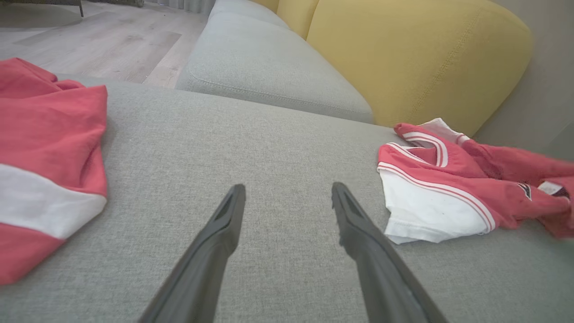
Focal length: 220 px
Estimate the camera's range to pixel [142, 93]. 303 mm
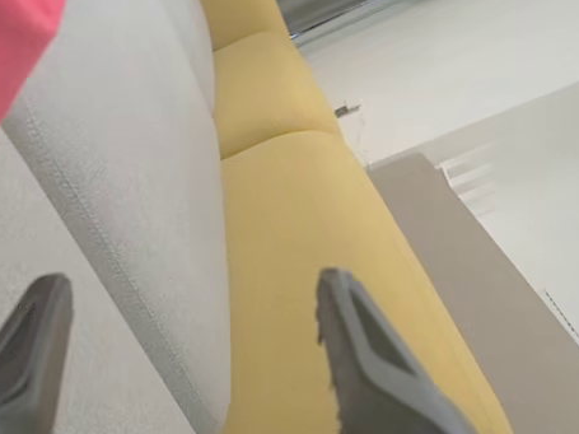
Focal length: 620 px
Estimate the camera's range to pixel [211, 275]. 889 mm
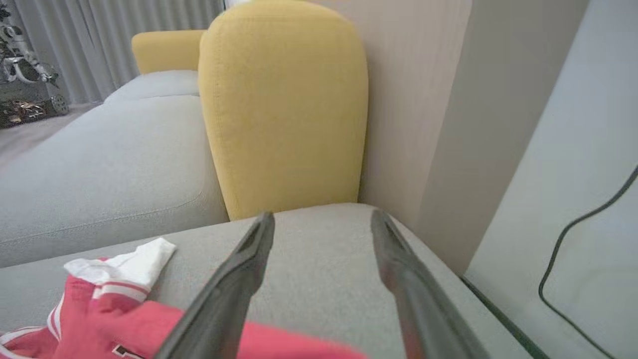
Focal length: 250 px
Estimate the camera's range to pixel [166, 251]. 330 mm
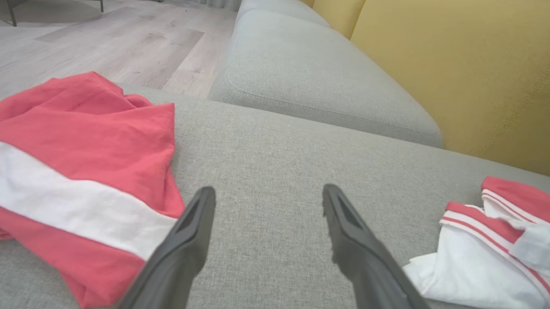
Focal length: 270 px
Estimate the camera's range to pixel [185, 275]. 72 mm
